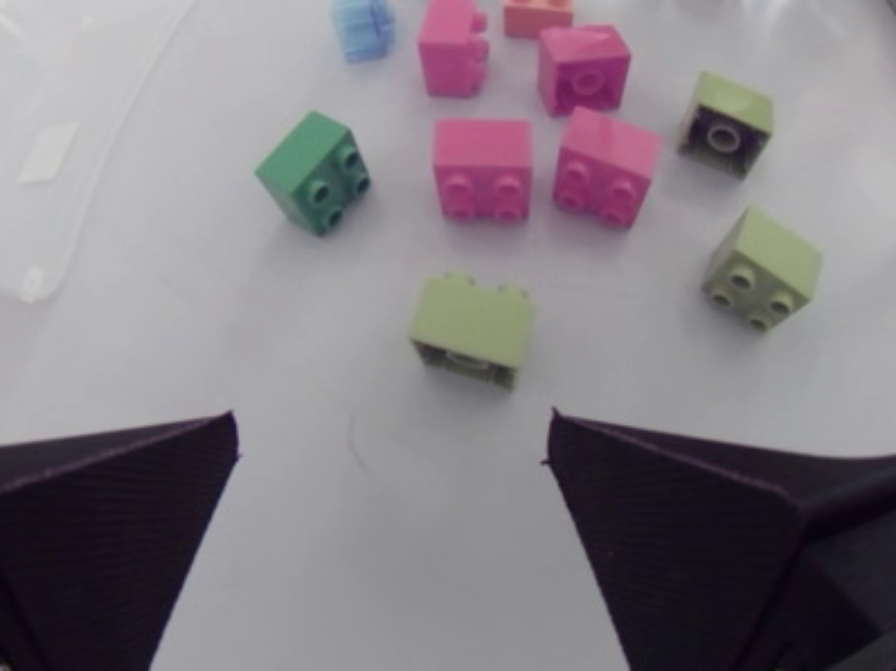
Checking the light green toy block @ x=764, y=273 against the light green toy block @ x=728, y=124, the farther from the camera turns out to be the light green toy block @ x=728, y=124.
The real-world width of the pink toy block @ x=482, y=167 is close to 2.9 centimeters.
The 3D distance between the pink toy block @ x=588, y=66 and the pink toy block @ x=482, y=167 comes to 6.4 centimeters.
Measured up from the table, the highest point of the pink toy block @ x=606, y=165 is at 3.1 centimeters.
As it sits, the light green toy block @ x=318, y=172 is 3.1 centimeters tall.
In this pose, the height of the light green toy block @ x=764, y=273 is 3.2 centimeters.
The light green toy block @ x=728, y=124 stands 3.2 centimeters high.
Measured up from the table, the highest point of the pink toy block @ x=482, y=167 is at 3.1 centimeters.
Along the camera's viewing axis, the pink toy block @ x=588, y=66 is 16.5 centimeters out.
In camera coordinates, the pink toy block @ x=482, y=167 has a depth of 15.2 centimeters.
